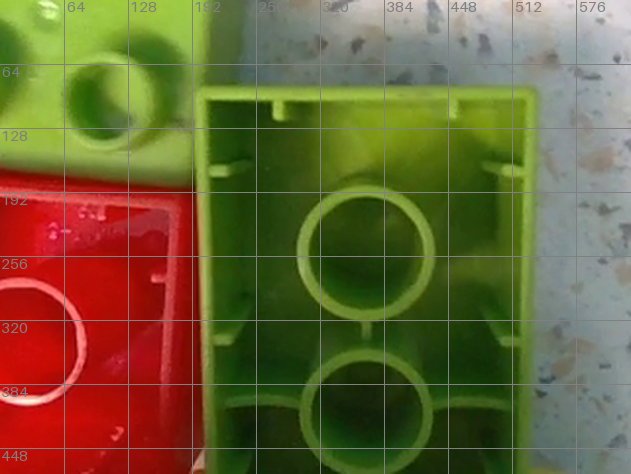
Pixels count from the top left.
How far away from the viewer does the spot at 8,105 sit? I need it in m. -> 0.076 meters from the camera.
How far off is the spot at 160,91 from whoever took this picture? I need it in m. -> Roughly 0.073 meters from the viewpoint.
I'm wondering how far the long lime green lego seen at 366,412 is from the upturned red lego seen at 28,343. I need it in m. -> Best guess: 0.037 meters.
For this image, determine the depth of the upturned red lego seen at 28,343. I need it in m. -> It's roughly 0.081 meters from the lens.
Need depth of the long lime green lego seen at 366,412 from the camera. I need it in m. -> I'd say 0.086 meters.
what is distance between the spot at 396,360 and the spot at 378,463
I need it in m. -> The distance is about 0.011 meters.
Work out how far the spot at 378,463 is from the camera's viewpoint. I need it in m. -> Its depth is about 0.075 meters.
